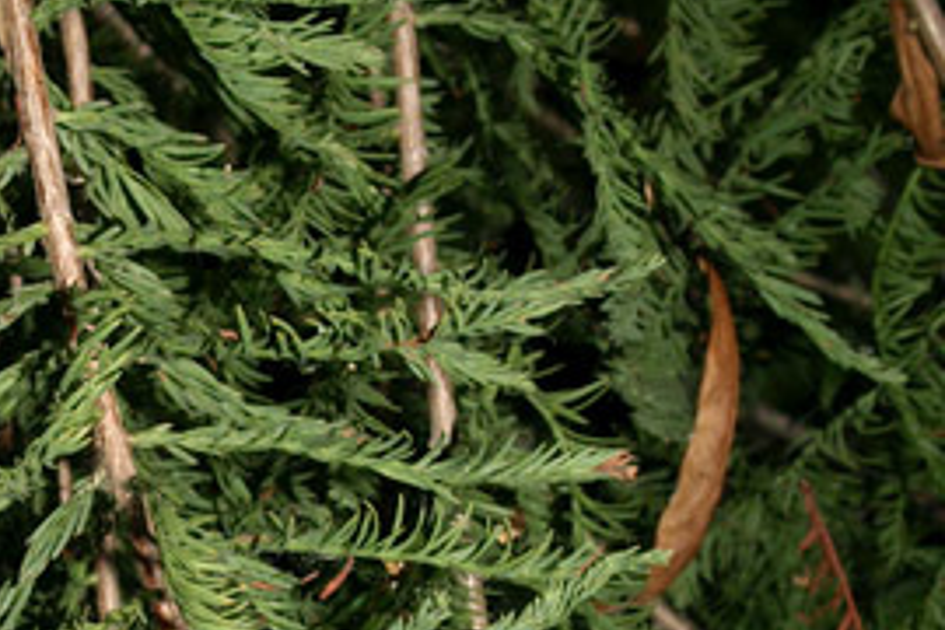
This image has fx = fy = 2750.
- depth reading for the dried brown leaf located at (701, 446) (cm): 46
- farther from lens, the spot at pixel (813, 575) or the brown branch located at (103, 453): spot at pixel (813, 575)
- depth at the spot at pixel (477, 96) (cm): 47
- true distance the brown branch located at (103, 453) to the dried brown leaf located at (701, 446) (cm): 14
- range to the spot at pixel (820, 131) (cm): 49
